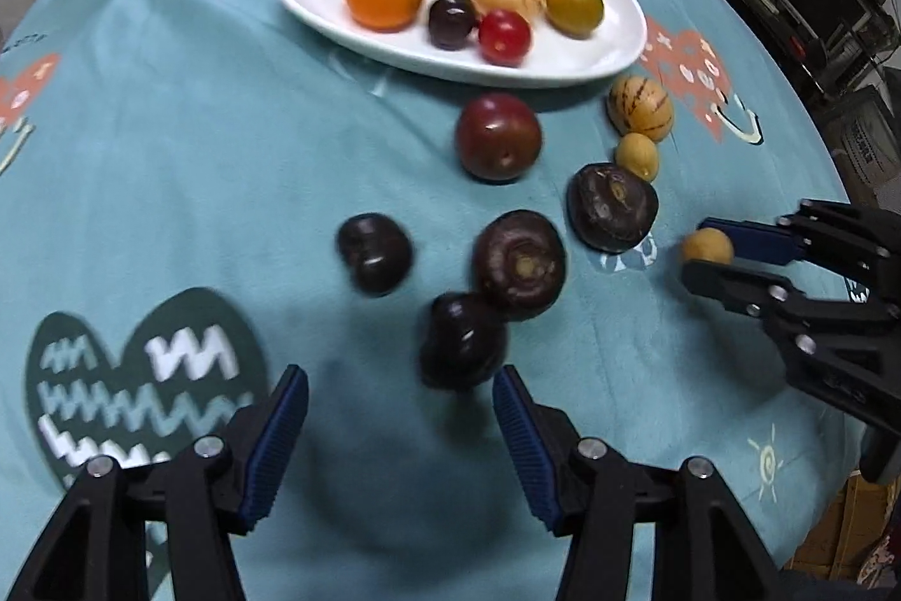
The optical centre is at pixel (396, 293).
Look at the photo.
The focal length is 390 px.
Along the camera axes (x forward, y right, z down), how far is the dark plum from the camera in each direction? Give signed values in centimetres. [12.8, 2.1, 2.4]
